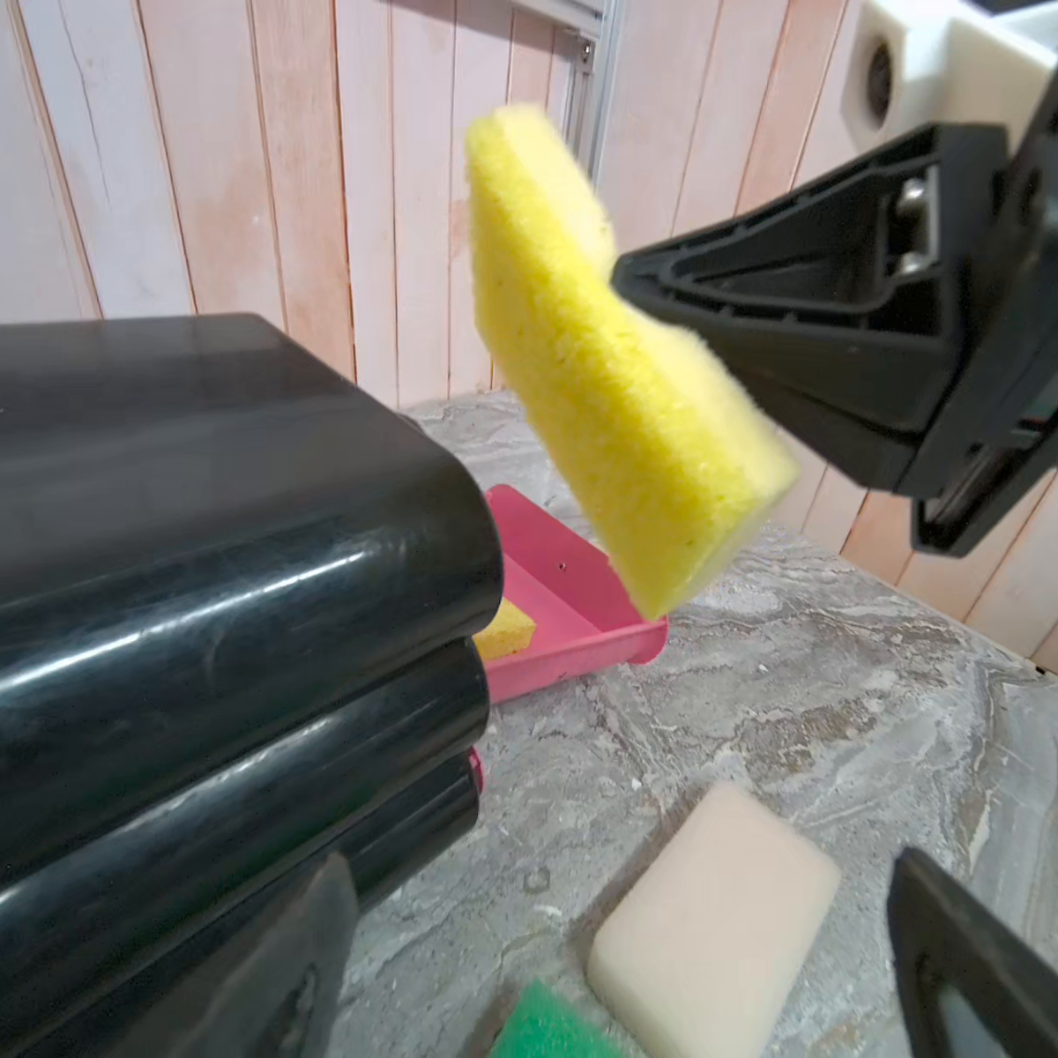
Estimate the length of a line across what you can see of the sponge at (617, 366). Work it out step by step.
Real span ≈ 11.6 cm
Opposite edges: (477, 121), (729, 560)
Span in the image = √((729 - 477)² + (560 - 121)²) = 506 px
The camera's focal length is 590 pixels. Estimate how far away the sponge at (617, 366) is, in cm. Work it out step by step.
Distance = focal length × real span / span in the image = 590 × 11.6 / 506 = 13.5 cm
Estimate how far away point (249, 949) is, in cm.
7.3
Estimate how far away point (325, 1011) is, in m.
0.09
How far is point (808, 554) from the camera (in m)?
0.56
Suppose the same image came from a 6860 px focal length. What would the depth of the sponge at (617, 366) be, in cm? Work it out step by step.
Distance = focal length × real span / span in the image = 6860 × 11.6 / 506 = 157.3 cm
